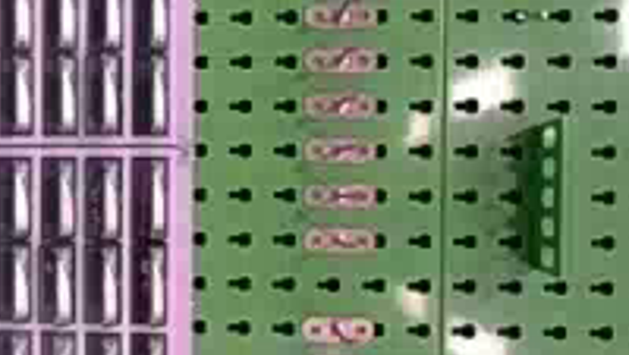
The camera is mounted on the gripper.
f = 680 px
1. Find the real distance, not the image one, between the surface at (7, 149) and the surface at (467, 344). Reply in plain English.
The distance is about 20.8 inches.
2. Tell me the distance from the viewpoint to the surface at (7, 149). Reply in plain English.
Its depth is about 23.3 inches.
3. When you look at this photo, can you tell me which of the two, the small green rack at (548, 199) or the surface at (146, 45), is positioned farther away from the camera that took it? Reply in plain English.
It's the small green rack at (548, 199).
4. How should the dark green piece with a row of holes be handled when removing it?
Grip it firmly by its sides and ease it away without bending it.
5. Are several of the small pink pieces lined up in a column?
Yes, several of them are lined up in a column.
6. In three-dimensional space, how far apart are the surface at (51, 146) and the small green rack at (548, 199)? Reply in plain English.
It's about 19.9 inches.
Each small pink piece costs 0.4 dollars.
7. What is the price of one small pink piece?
0.4 dollars
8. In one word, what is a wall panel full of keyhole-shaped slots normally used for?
Hanging
